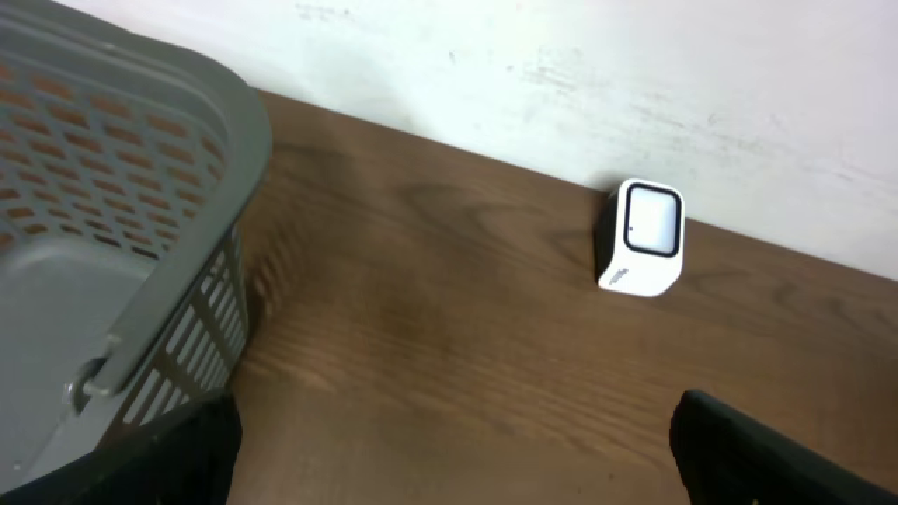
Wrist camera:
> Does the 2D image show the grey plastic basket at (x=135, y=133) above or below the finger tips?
Above.
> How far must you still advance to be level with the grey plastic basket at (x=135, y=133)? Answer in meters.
0.246 m.
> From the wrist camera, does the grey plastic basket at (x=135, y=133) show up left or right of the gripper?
Left.
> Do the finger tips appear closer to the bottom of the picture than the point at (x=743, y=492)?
No.
